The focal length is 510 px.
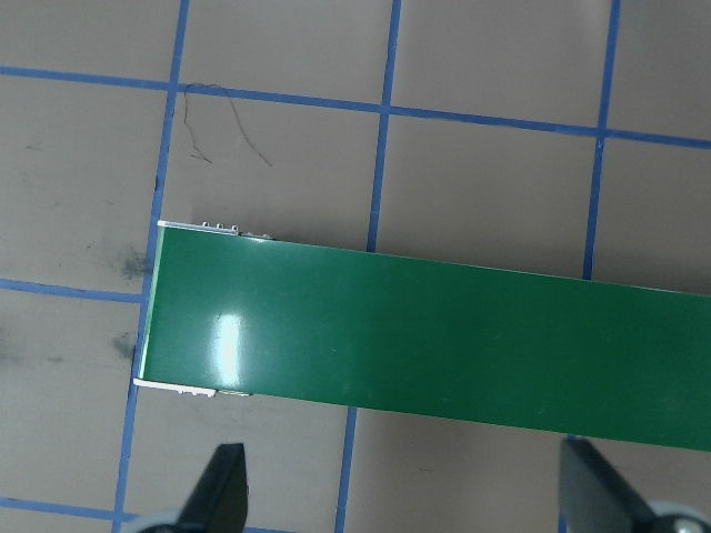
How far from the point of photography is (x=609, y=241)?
0.576 m

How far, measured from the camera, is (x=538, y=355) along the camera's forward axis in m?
0.499

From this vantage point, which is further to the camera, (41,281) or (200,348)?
(41,281)

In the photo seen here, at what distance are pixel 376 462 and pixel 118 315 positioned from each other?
328mm

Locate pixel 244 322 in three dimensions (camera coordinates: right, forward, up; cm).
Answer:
(-11.4, 50.3, -5.8)

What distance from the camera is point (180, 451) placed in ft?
1.846

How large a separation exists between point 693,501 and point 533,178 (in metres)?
0.397

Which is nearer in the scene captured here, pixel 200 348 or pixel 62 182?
pixel 200 348

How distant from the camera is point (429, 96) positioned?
584 millimetres

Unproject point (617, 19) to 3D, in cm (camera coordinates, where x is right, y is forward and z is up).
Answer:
(29.4, 58.9, 28.2)

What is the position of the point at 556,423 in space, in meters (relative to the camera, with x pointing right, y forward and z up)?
(0.187, 0.495, -0.155)

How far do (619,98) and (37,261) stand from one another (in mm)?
683

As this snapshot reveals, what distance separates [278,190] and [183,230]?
11.9cm

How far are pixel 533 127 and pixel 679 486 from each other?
1.411 feet

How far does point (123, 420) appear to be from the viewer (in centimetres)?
56.4

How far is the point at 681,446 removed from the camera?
1.621 ft

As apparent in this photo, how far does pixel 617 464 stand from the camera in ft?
1.844

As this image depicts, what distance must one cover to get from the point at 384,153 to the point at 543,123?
184 millimetres

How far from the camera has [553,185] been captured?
579 millimetres

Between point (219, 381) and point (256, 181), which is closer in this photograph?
point (219, 381)

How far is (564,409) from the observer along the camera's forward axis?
1.628ft
